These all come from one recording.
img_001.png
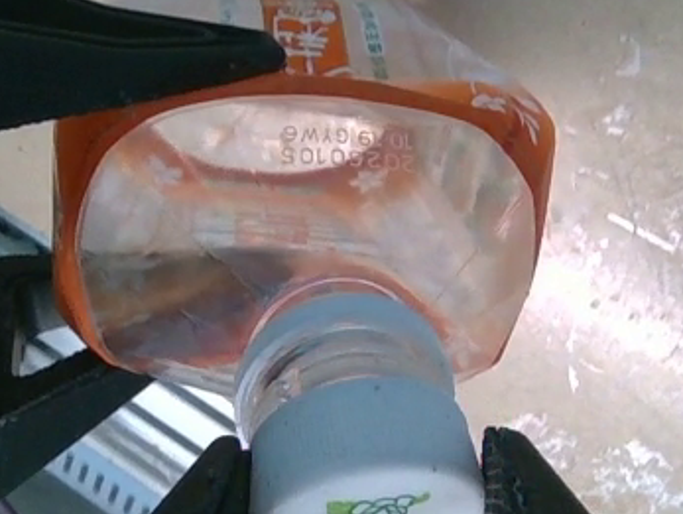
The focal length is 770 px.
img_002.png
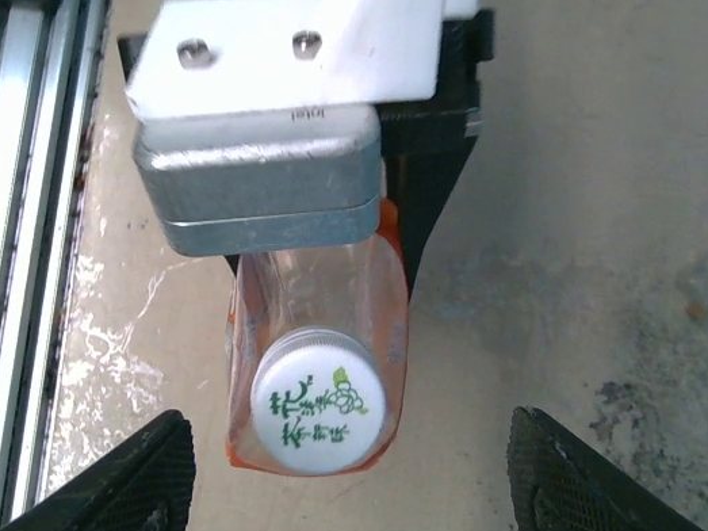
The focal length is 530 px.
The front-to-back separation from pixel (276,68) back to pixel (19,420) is 241 millimetres.
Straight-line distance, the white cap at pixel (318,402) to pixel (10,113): 350 millimetres.
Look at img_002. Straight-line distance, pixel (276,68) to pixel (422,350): 310 millimetres.
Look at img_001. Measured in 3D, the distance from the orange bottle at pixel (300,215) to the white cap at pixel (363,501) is 62 millimetres.
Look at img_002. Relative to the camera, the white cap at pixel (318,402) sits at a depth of 113 millimetres.
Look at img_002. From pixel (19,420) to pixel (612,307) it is 419 millimetres.
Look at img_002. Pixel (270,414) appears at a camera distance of 114 millimetres.
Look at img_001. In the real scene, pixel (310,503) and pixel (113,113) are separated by 80 millimetres, point to point.
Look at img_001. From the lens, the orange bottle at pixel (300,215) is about 137 millimetres away.
